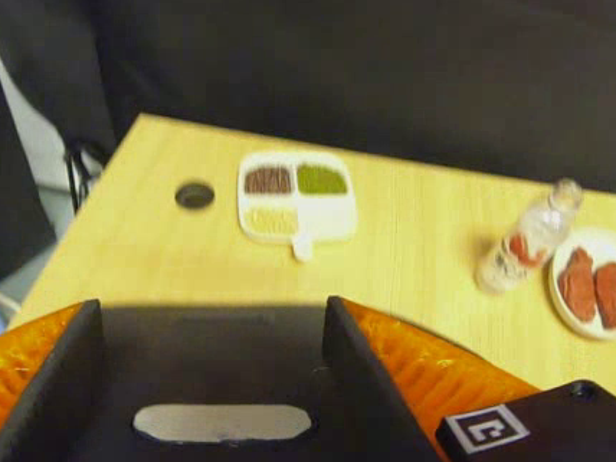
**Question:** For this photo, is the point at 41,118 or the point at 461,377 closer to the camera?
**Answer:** the point at 461,377

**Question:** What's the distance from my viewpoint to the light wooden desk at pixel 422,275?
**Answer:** approximately 23.4 inches

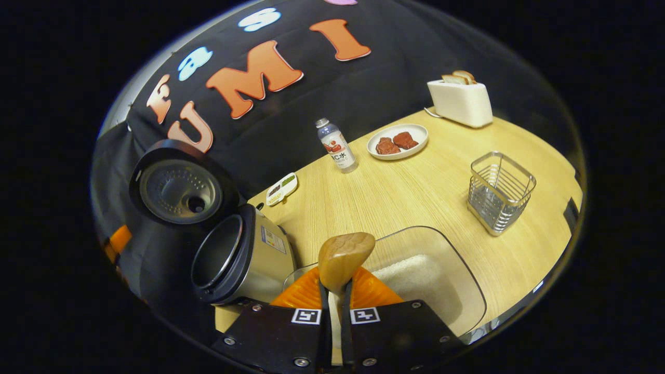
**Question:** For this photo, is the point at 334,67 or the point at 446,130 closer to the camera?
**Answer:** the point at 446,130

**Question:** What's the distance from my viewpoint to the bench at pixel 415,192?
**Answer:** approximately 12.6 inches

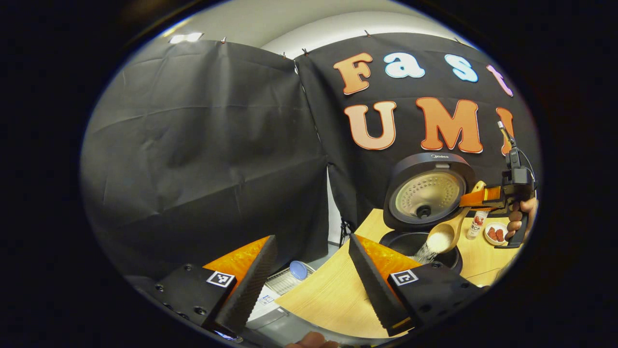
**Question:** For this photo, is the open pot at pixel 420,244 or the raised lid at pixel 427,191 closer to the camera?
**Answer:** the raised lid

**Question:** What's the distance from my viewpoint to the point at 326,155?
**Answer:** approximately 42.6 inches

